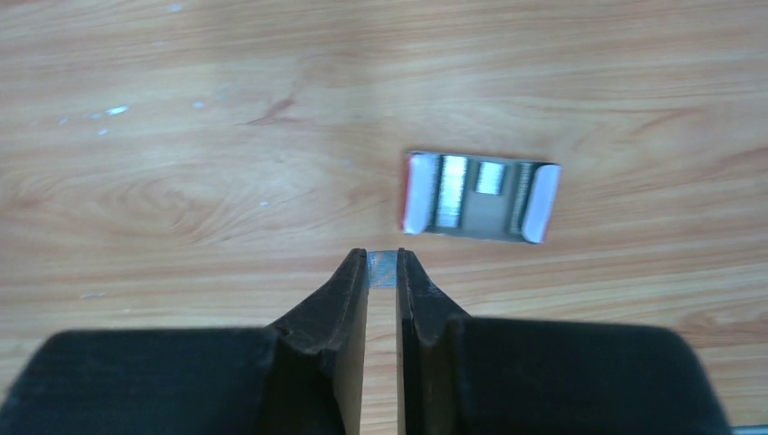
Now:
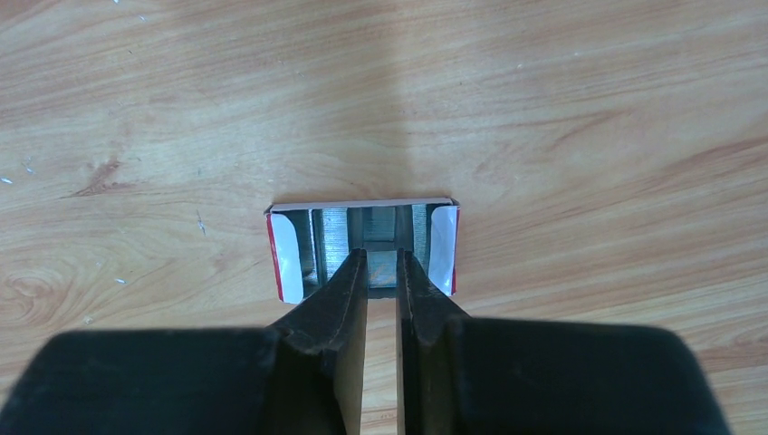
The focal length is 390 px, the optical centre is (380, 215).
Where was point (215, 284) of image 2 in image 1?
[344, 215]
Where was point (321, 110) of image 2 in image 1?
[466, 79]
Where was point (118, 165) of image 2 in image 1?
[292, 102]
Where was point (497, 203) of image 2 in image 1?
[587, 172]
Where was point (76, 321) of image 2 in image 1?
[215, 235]
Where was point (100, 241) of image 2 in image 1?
[257, 166]
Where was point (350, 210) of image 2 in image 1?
[468, 164]
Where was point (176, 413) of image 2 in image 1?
on the gripper
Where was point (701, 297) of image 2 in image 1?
[737, 274]
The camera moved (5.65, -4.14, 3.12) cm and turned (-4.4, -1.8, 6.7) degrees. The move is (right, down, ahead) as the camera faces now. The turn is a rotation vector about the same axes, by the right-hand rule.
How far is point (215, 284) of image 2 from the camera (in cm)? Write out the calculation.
In image 1: (344, 215)
Lens distortion: small
Without the rotation = (344, 215) rotated by (4.4, 1.8, -6.7) degrees = (355, 189)
Disparity in x = 355 − 215 = 140 px
Pixels from centre = 355 − 380 = -25 px
Depth = (focal length × move right − pixels from centre × move ahead) ÷ disparity = (390 × 5.65 − (-25) × 3.12) ÷ 140 = (2203.5 − (-78)) ÷ 140 = 2281.5 ÷ 140 = 16.3 cm
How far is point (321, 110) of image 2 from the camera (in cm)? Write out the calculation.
In image 1: (466, 79)
Lens distortion: small
Without the rotation = (466, 79) rotated by (4.4, 1.8, -6.7) degrees = (463, 33)
Disparity in x = 463 − 321 = 142 px
Pixels from centre = 463 − 380 = 83 px
Depth = (focal length × move right − pixels from centre × move ahead) ÷ disparity = (390 × 5.65 − 83 × 3.12) ÷ 142 = (2203.5 − 258.96) ÷ 142 = 1944.54 ÷ 142 = 13.7 cm
